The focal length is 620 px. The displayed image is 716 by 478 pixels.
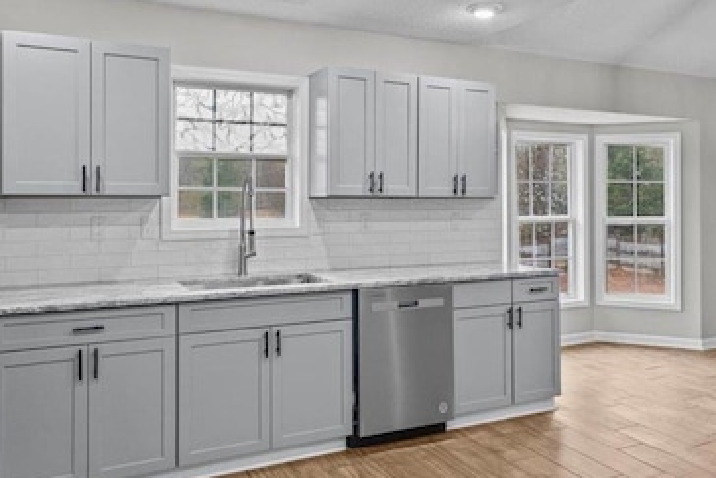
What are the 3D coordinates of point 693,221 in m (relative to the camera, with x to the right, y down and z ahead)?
(3.05, -0.18, 5.79)

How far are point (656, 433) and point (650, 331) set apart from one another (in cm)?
238

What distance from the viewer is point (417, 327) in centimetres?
364

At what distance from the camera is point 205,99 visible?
380cm

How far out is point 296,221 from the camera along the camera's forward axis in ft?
13.3

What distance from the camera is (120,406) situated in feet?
9.38

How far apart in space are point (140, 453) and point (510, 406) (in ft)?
7.48

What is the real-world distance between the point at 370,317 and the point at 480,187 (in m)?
1.43

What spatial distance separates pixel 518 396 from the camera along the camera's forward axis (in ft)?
13.3

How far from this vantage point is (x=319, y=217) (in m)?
4.09

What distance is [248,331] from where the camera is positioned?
10.4ft

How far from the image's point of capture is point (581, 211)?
5.91m

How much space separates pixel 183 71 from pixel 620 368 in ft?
13.4

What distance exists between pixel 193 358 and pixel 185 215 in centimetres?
106

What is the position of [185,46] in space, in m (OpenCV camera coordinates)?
(-1.05, -1.17, 3.63)

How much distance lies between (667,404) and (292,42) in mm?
3485

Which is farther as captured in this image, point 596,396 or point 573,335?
point 573,335

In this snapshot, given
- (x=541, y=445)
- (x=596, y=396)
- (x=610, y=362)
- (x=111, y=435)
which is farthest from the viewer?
(x=610, y=362)

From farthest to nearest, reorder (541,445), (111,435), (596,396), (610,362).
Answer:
(610,362) → (596,396) → (541,445) → (111,435)

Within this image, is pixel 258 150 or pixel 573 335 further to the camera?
pixel 573 335

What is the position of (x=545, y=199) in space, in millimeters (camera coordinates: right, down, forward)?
(1743, -379, 5835)

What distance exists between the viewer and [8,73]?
9.49 feet

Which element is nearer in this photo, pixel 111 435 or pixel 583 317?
pixel 111 435
